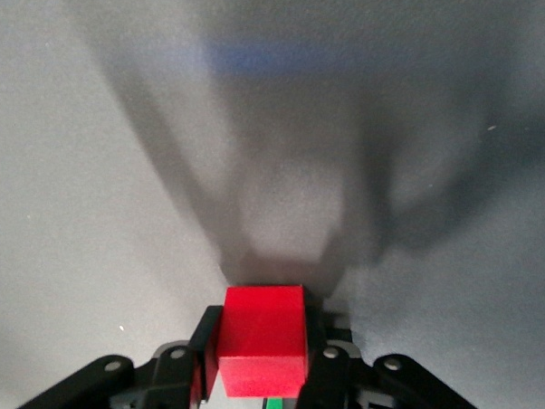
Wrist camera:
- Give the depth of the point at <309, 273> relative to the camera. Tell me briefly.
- 0.151 metres or so.
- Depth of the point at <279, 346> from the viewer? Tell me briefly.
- Maybe 0.131 metres.
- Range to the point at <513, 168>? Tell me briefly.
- Looks like 0.106 metres.
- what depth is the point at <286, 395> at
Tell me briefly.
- About 0.142 metres.
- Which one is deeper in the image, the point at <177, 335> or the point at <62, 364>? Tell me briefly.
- My answer is the point at <62, 364>.
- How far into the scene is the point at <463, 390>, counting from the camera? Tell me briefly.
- Looks like 0.193 metres.
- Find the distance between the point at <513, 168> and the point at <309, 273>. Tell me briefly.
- Roughly 0.085 metres in a straight line.
